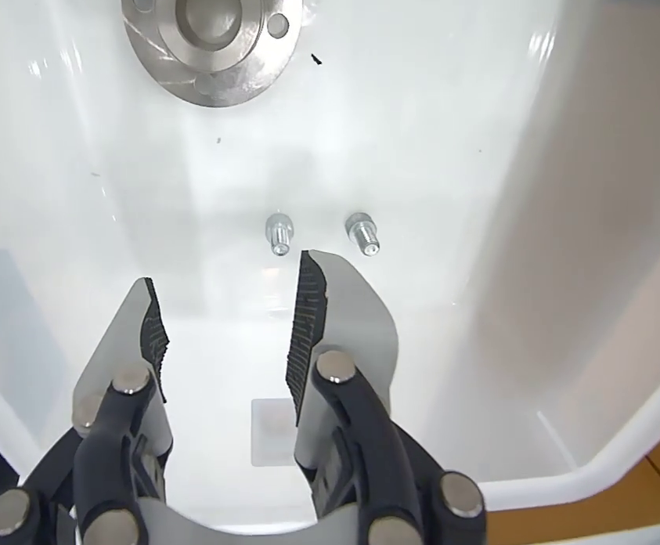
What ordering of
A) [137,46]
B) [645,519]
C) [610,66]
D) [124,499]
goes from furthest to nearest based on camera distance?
[645,519] → [610,66] → [137,46] → [124,499]

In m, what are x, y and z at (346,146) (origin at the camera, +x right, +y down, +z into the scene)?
(0.005, -0.051, 0.155)

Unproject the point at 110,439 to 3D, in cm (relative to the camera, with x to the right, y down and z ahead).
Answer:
(-4.2, 3.2, 6.4)

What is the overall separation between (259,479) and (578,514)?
11.33 inches

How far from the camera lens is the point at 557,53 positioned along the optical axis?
5.86 inches

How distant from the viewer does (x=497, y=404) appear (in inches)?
6.94

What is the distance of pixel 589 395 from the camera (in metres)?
0.147

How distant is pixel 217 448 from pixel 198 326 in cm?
7.4

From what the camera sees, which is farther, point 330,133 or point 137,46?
point 330,133

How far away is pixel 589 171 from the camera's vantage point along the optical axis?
0.146 metres

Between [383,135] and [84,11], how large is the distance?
114 mm

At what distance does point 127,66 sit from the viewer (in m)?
0.122

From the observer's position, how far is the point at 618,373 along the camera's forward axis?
136 millimetres

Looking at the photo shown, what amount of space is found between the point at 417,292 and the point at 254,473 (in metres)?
0.121

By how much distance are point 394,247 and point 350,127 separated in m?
0.062

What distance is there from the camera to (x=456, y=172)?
17.2cm

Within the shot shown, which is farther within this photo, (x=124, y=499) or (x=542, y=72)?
(x=542, y=72)

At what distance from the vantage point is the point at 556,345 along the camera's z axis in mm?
164

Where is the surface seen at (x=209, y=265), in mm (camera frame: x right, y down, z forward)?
(-61, -4, 177)

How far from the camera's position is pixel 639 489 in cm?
32.1

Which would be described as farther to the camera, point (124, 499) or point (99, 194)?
point (99, 194)

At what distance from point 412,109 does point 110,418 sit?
0.145 m

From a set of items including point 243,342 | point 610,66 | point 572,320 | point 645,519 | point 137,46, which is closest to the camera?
point 137,46
